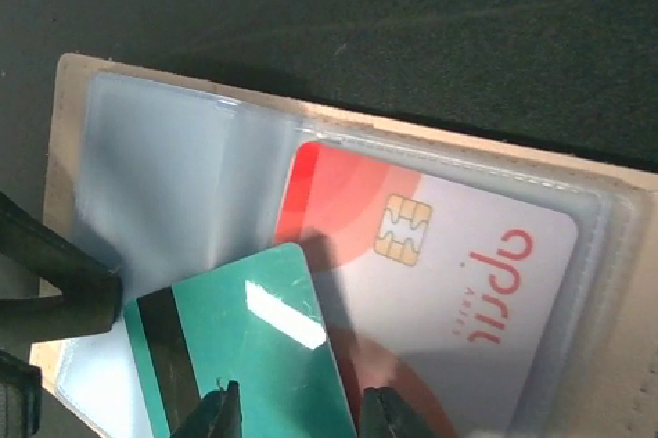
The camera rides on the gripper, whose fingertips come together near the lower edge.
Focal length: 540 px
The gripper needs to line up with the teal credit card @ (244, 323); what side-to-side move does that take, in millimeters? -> 12 to the left
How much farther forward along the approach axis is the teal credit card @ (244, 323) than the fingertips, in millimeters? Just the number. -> 20
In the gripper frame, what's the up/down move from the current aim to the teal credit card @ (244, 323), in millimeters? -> 5 up
